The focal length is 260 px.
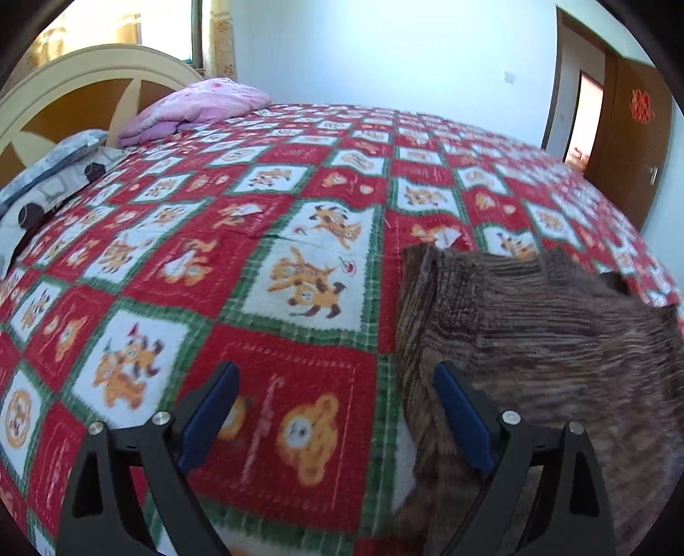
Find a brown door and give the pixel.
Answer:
(628, 141)

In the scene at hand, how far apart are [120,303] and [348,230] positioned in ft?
0.628

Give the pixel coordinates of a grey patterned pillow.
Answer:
(47, 171)

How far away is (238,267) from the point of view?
0.575 feet

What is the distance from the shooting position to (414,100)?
151.1cm

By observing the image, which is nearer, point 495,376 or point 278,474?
point 278,474

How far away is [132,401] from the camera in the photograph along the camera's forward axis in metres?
0.098

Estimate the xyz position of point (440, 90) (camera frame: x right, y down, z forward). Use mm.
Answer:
(788, -1501, 1410)

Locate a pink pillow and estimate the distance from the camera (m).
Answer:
(196, 105), 0.664 m

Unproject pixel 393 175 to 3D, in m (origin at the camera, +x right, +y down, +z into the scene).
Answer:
(0.078, -0.154, 0.315)

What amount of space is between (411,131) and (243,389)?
0.660 meters

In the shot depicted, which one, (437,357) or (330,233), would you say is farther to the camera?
(330,233)

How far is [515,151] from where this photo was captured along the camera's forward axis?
23.12 inches

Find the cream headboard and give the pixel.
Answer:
[86, 77]

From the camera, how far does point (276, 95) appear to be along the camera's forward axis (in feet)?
5.262

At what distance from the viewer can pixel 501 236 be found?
0.219 meters

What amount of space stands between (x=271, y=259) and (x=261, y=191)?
0.413 ft

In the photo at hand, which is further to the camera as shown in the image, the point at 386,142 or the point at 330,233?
the point at 386,142

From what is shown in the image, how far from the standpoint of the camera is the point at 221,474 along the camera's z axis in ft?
0.279

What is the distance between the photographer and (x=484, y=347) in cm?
12.5

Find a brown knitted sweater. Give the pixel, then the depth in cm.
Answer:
(533, 332), 12.9 cm

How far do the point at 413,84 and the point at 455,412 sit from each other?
7.020 ft

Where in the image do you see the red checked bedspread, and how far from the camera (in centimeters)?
(213, 238), 19.8 centimeters
